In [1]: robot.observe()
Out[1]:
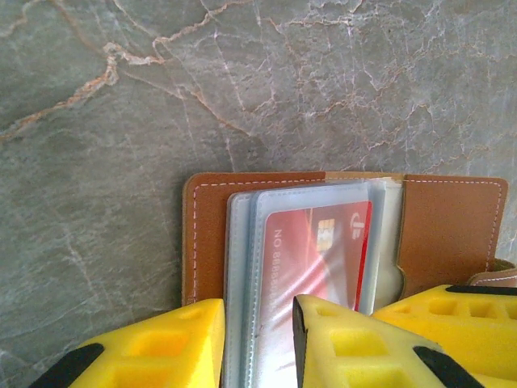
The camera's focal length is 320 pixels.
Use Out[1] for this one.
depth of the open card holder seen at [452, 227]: 0.142 m
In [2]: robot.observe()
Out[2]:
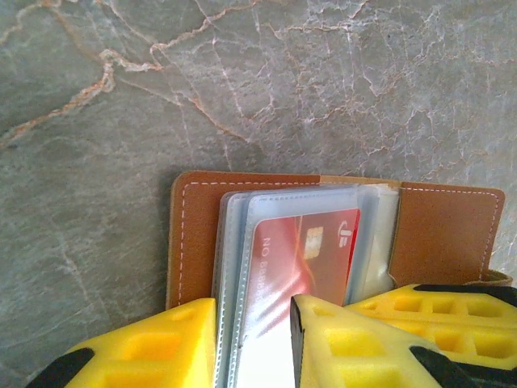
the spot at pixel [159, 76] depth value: 0.083 m
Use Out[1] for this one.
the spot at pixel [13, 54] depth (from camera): 0.066 m
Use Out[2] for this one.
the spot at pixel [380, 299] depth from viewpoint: 0.132 m
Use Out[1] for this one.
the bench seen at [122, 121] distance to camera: 0.081 m
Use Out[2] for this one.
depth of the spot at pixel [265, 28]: 0.099 m
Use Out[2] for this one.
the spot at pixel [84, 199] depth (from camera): 0.078 m
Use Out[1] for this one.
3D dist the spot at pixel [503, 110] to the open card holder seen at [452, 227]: 0.133 m
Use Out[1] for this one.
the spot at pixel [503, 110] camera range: 0.217 m
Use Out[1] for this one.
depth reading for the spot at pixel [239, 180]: 0.095 m
